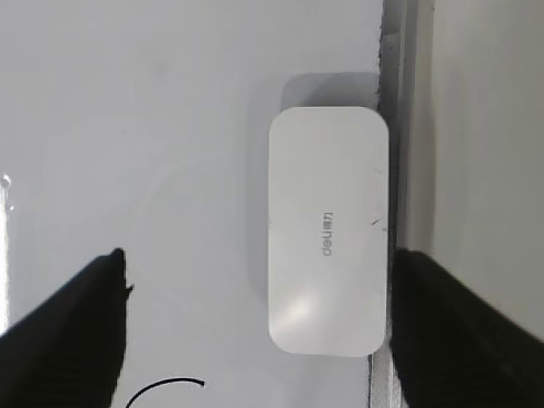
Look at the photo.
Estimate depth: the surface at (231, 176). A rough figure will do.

Approximately 309 mm.

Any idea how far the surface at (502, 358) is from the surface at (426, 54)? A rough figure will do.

Approximately 243 mm.

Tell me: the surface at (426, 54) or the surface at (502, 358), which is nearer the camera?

The surface at (502, 358).

